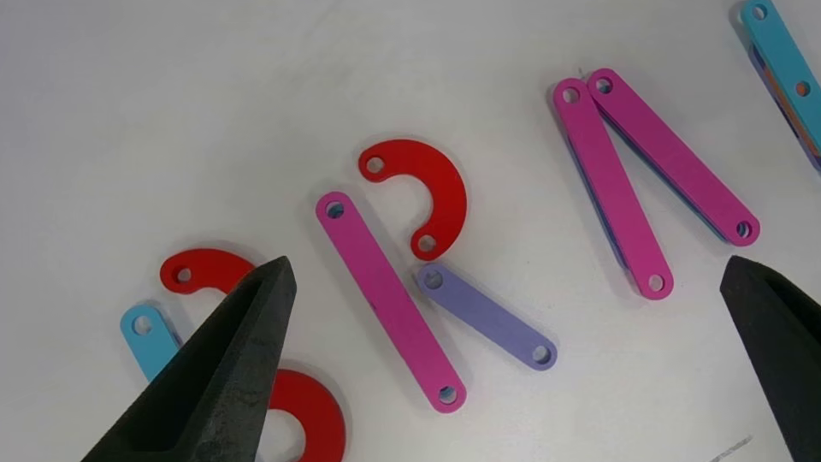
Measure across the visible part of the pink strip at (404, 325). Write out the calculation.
Actual span ≈ 13.1 cm
Edges: (325, 194), (455, 409)
Span in the image = sqrt((455 - 325)^2 + (409 - 194)^2) = 251 px
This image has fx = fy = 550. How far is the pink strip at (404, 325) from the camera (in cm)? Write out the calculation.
Distance = focal length * actual span / span in the image = 550 * 13.1 / 251 = 28.7 cm
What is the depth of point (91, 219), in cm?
28.5
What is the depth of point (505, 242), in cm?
30.5
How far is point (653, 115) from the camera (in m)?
0.30
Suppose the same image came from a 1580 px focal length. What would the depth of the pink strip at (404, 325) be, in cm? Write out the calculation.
Distance = focal length * actual span / span in the image = 1580 * 13.1 / 251 = 82.5 cm
